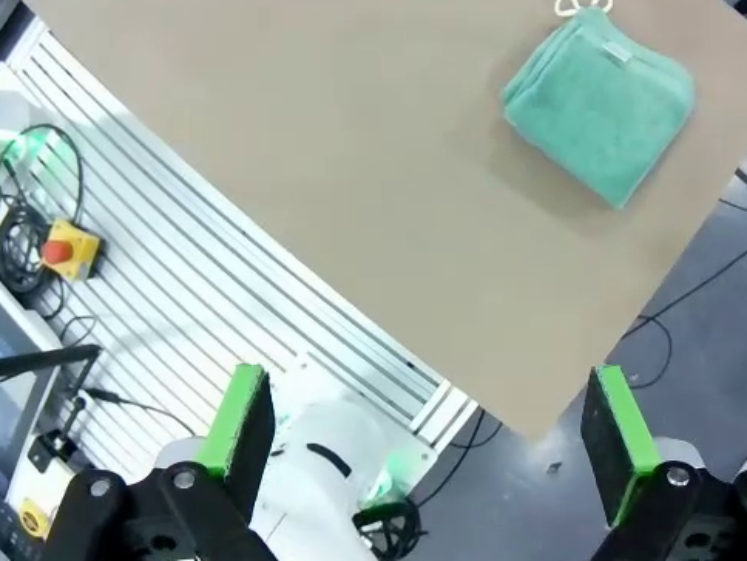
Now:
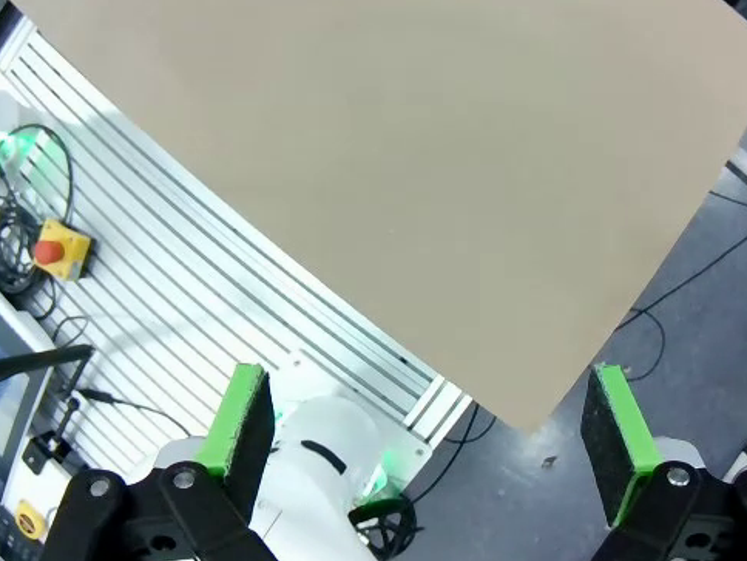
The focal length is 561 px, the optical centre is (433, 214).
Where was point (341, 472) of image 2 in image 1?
[346, 475]
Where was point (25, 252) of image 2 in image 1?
[34, 251]
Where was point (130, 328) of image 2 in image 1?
[138, 328]
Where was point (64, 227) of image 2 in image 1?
[73, 228]
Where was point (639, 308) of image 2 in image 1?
[647, 315]
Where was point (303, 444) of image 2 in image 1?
[308, 447]
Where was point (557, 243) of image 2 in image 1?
[565, 250]
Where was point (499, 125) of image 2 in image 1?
[508, 132]
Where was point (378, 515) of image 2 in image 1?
[383, 518]
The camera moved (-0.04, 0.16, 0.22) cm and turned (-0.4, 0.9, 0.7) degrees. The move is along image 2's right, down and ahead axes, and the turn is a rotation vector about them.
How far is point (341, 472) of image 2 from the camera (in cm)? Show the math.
Match in image 1: (346, 475)
Lens distortion: too large to triangulate
Depth by eye: about 57.4 cm
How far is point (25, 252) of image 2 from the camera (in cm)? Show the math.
Match in image 1: (34, 251)
Lens distortion: too large to triangulate
Depth by eye: about 78.4 cm
